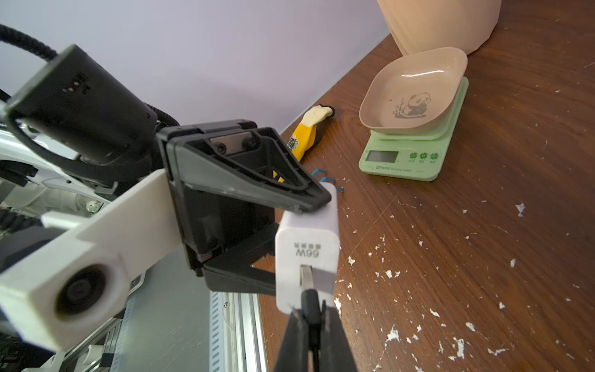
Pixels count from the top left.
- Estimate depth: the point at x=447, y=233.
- It's about 28.2 cm away.
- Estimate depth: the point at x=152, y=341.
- It's about 54.7 cm away.
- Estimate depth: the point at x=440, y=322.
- It's about 24.3 cm away.
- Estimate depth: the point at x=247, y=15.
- It's about 54.7 cm away.
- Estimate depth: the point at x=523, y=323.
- It's about 20.5 cm away.
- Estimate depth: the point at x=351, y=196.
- It's about 40.0 cm away.
